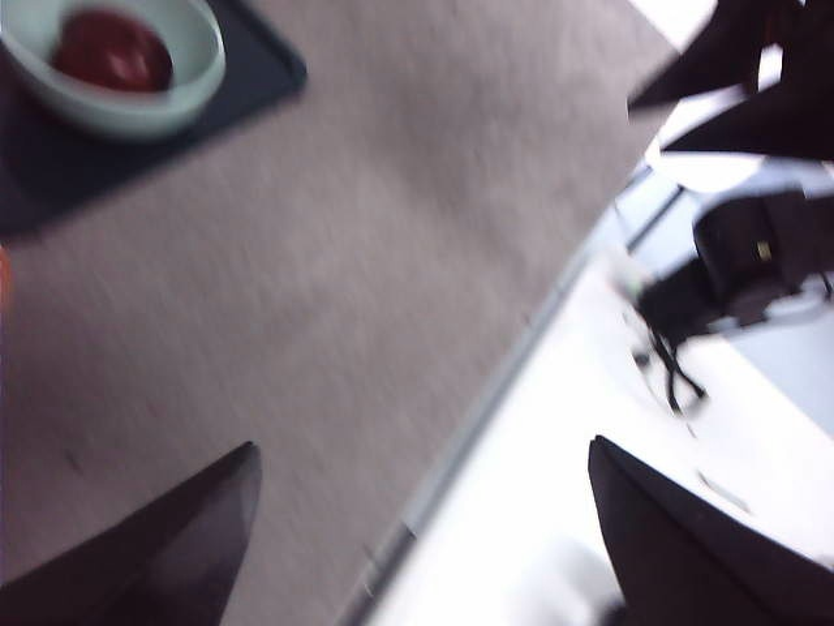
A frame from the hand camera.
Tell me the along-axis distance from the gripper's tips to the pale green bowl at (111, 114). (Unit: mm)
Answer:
~229 millimeters
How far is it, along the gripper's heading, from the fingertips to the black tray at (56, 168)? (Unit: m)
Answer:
~0.247 meters
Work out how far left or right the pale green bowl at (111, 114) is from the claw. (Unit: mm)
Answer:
Left 169 millimeters
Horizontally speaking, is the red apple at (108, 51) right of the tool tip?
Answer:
No
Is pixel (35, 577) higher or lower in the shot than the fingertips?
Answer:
Lower
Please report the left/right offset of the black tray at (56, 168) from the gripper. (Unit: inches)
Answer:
Left 8.5 inches
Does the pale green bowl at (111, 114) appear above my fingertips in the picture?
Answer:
Yes
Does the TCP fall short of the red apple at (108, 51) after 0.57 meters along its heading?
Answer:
No
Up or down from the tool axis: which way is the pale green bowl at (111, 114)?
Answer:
Up
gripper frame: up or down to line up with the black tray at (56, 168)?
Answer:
Up
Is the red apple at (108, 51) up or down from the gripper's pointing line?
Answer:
Up
